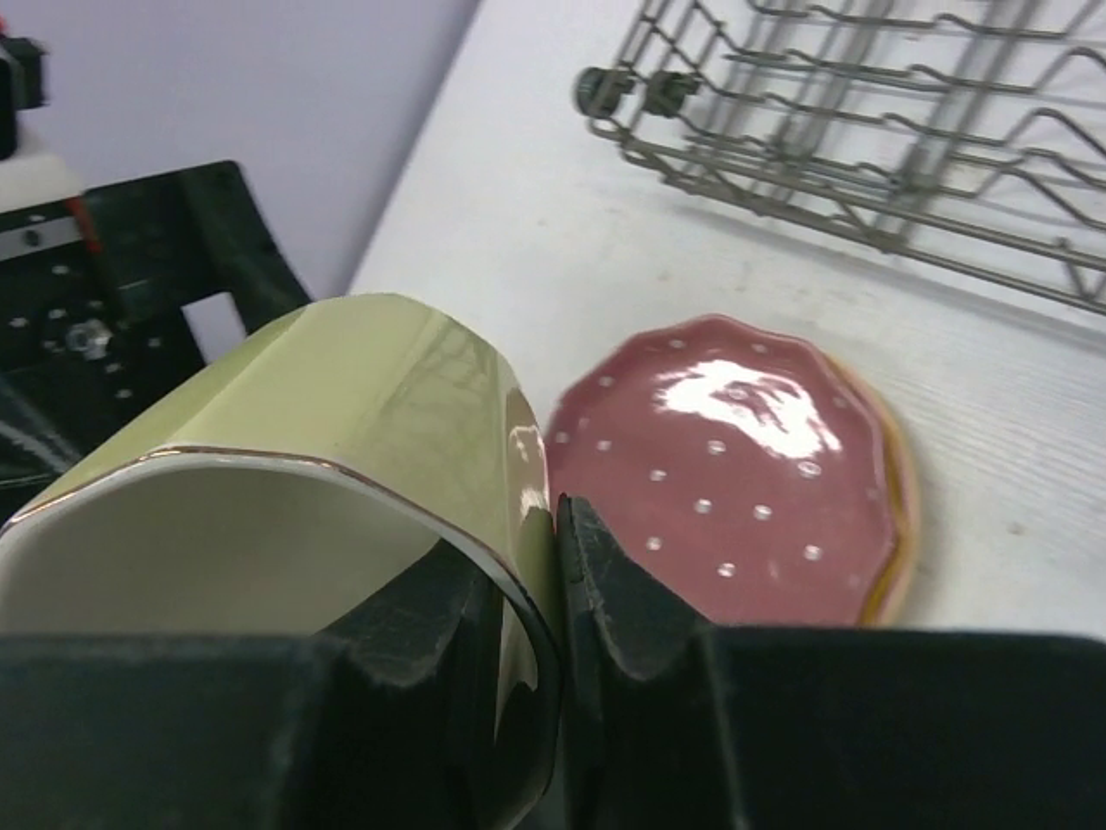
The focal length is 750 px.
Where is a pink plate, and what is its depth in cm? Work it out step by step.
Pixel: (714, 436)
Edge pixels: (608, 360), (880, 578)
Size in pixels = √((880 − 608)² + (578 − 360)²) = 349 px
Actual size ≈ 18.1 cm
Distance from the camera = focal length × actual size ÷ size in pixels = 750 × 18.1 ÷ 349 = 38.9 cm
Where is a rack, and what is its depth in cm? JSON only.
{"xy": [1025, 142], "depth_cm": 37.1}
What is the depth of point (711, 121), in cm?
50.5
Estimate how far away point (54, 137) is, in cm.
58.3
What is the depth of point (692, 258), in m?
0.49
